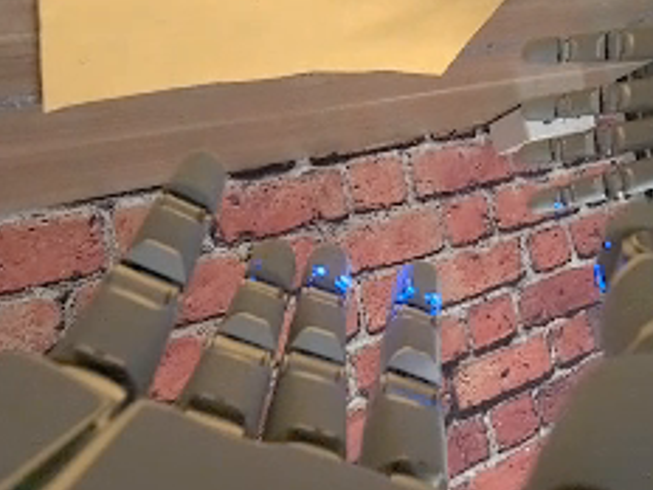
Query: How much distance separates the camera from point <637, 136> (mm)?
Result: That's 388 mm.
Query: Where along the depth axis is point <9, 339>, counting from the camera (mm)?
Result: It's roughly 598 mm from the lens.
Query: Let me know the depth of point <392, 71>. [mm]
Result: Close to 539 mm.
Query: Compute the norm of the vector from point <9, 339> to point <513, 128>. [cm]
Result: Somewhere around 65 cm.
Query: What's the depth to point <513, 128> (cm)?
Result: 86 cm.
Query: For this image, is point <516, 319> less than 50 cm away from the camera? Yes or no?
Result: no
